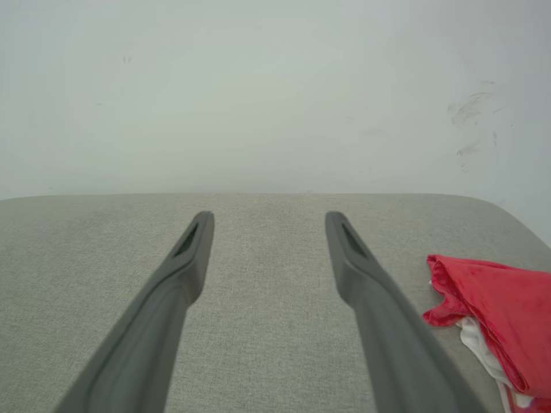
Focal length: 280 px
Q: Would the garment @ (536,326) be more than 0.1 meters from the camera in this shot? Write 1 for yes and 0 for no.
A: 1
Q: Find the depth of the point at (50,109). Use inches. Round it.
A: That's 26 inches.
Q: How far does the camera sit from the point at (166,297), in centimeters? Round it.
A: 7 centimeters from the camera.
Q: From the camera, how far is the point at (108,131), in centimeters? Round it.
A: I'd estimate 69 centimeters.
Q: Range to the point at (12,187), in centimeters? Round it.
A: Roughly 82 centimeters from the viewpoint.
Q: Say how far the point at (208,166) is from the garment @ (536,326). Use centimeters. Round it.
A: About 65 centimeters apart.
